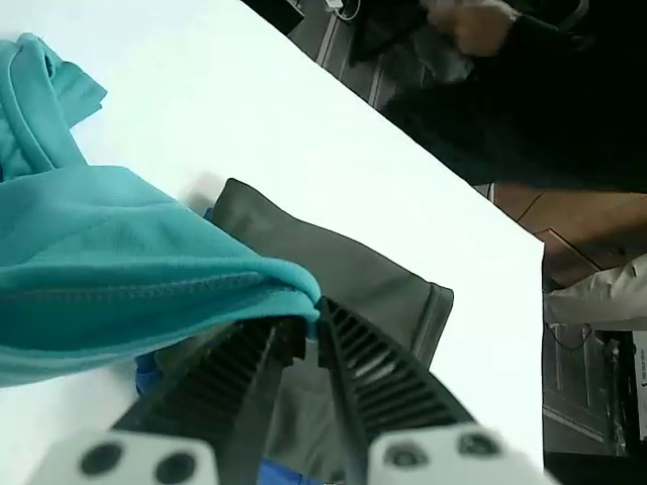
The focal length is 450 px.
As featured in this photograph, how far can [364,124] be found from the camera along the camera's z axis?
0.450m

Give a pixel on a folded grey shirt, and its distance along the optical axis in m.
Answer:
(374,274), 0.323 m

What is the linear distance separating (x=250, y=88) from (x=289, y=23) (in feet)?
2.398

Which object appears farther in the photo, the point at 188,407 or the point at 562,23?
the point at 562,23

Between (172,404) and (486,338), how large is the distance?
0.425 metres

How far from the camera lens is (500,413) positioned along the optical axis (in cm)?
44.3

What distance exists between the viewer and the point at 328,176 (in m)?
0.400

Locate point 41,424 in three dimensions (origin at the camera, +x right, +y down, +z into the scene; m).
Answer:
(-0.149, 0.093, 0.232)

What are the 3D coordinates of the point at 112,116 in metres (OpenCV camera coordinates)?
(-0.145, -0.083, 0.301)

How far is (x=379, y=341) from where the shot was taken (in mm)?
111

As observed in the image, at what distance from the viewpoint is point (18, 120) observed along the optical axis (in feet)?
0.801

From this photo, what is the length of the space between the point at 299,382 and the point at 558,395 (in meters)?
1.883

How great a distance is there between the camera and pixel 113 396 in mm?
255

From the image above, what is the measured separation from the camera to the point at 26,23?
0.934 feet

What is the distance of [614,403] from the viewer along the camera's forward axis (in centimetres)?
201.9

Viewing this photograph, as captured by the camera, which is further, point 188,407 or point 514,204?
point 514,204

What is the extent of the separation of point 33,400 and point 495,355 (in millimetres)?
396

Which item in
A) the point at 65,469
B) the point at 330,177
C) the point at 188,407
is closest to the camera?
the point at 65,469
